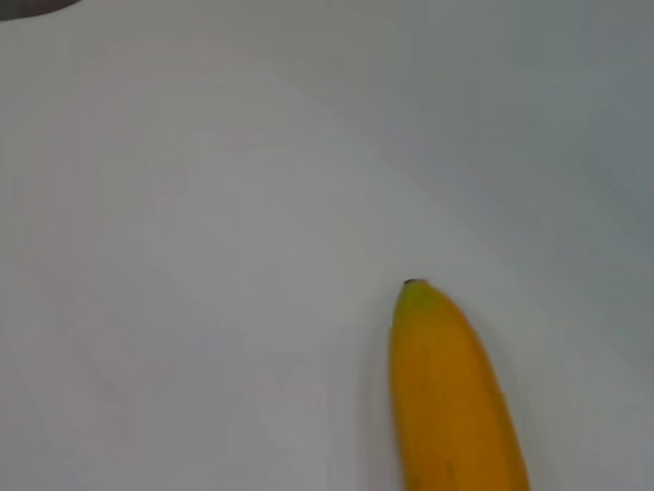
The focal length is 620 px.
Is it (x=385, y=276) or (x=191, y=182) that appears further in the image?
(x=191, y=182)

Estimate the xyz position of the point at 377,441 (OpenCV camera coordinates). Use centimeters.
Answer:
(2.0, 6.7, 21.5)

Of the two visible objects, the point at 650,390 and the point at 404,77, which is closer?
the point at 650,390

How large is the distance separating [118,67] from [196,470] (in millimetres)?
232

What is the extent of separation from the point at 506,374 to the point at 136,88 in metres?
0.241

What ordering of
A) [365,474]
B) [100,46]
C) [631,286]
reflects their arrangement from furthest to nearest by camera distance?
[100,46], [631,286], [365,474]

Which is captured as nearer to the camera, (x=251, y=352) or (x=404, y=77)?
(x=251, y=352)

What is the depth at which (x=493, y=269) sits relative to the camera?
24.6 centimetres

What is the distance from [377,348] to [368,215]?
0.206 ft

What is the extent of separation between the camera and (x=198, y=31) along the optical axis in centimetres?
35.9

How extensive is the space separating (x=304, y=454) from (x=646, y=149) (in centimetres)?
19.2

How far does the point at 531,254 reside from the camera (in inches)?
9.77

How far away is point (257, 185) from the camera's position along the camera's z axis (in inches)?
11.32

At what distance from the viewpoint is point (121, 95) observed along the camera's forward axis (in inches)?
13.27

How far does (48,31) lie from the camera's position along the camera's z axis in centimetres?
37.1

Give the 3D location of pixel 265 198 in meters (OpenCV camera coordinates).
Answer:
(-0.025, -0.022, 0.282)

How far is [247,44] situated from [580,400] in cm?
24.9

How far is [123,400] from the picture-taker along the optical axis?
0.774 ft

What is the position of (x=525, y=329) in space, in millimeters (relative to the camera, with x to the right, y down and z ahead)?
(76, 30, 231)

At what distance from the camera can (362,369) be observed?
23.0cm

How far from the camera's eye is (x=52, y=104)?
33.9cm

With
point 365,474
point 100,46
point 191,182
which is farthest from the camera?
point 100,46

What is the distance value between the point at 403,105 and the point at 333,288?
0.106 meters
